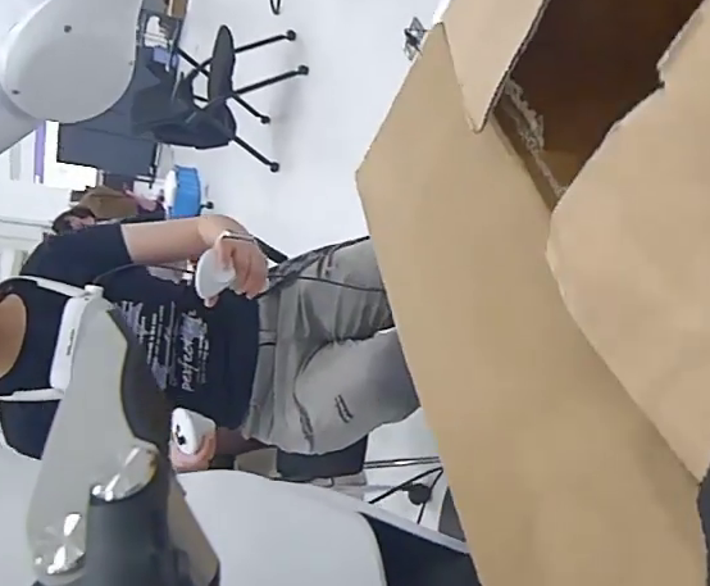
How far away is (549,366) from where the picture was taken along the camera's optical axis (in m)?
0.234

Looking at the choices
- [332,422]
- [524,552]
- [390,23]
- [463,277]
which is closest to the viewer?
[524,552]

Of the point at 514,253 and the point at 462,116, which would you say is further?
the point at 462,116

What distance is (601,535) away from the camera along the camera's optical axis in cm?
20.2

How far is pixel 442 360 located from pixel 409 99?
15.8 cm

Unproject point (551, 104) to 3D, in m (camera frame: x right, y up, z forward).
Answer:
(0.095, 0.093, 0.287)

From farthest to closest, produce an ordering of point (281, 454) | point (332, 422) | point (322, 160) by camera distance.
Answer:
point (322, 160), point (281, 454), point (332, 422)

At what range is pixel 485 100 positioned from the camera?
0.905ft

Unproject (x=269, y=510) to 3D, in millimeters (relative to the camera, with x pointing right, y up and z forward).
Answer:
(-67, -173, 505)

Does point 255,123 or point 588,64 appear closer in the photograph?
point 588,64

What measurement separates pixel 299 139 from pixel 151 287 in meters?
2.098

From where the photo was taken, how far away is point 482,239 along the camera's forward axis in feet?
0.920

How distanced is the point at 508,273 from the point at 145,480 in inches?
7.88

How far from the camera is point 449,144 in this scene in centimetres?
31.4

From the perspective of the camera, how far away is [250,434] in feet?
3.827

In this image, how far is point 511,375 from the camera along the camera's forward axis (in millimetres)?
254

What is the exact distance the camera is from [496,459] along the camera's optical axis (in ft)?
0.846

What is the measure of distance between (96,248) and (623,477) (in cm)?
116.2

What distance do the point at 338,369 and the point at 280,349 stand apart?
0.145 meters

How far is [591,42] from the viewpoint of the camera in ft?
0.964

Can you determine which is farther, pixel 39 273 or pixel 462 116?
pixel 39 273

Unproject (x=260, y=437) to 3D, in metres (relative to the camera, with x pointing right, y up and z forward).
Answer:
(-0.168, -0.261, 1.158)

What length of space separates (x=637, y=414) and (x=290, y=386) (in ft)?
3.137
